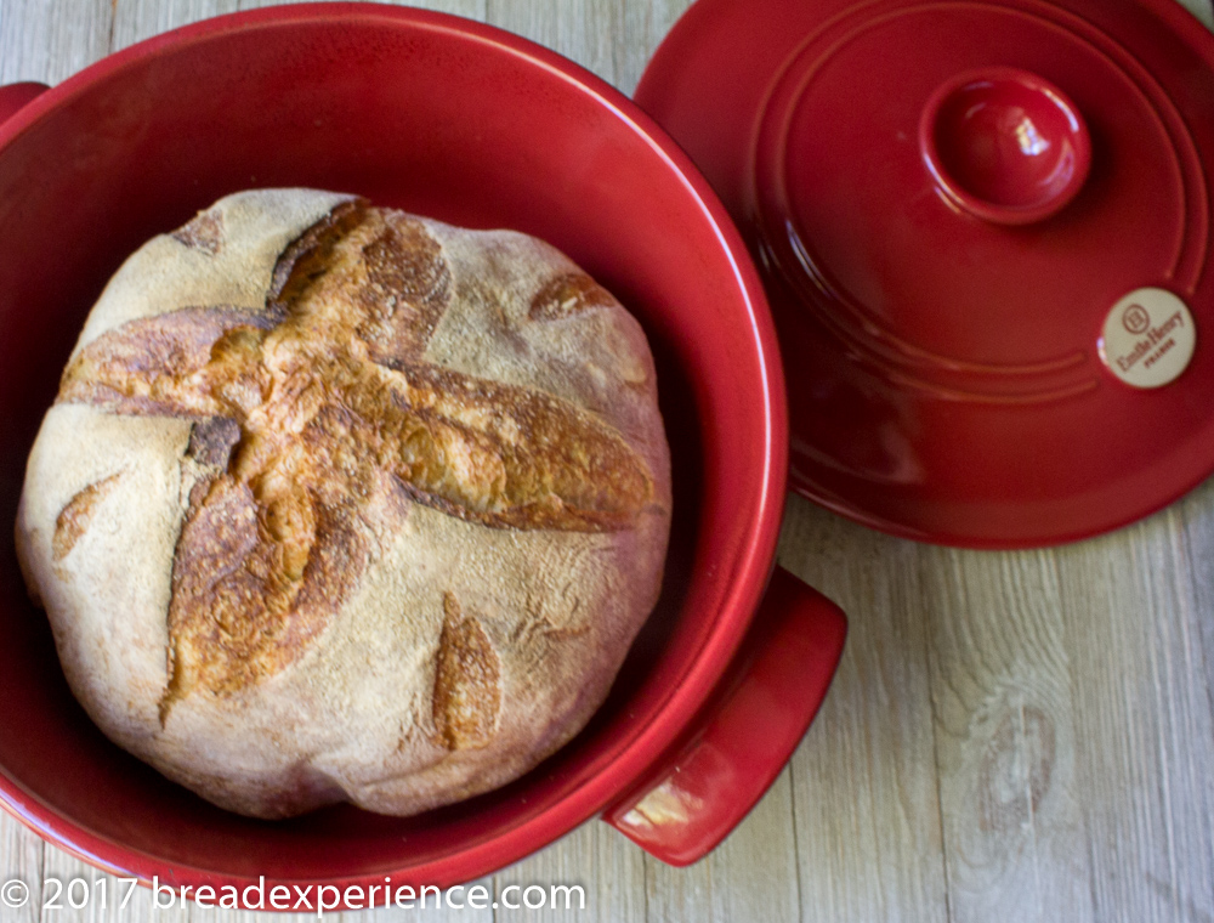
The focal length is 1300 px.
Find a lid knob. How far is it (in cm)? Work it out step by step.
Pixel: (1004, 145)
Endpoints: (926, 106), (1082, 182)
Size in pixels = √((1082 − 926)² + (182 − 106)²) = 174 px
Real size ≈ 6.2 cm
Depth = focal length × real size / size in pixels = 1300 × 6.2 / 174 = 46.3 cm
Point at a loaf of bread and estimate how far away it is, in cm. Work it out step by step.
Pixel: (346, 505)
Endpoints: (30, 588), (657, 423)
Size in pixels = √((657 − 30)² + (588 − 423)²) = 648 px
Real size ≈ 17.9 cm
Depth = focal length × real size / size in pixels = 1300 × 17.9 / 648 = 35.9 cm
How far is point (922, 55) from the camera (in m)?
0.472
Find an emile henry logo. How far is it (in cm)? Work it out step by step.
Pixel: (1147, 338)
Endpoints: (1127, 384), (1169, 292)
Size in pixels = √((1169 − 1127)² + (384 − 292)²) = 101 px
Real size ≈ 3.6 cm
Depth = focal length × real size / size in pixels = 1300 × 3.6 / 101 = 46.3 cm
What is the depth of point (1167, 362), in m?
0.458
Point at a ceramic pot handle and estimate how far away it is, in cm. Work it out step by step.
Pixel: (739, 728)
Endpoints: (652, 854), (827, 599)
Size in pixels = √((827 − 652)² + (854 − 599)²) = 309 px
Real size ≈ 8.8 cm
Depth = focal length × real size / size in pixels = 1300 × 8.8 / 309 = 37.0 cm
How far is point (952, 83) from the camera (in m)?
0.455
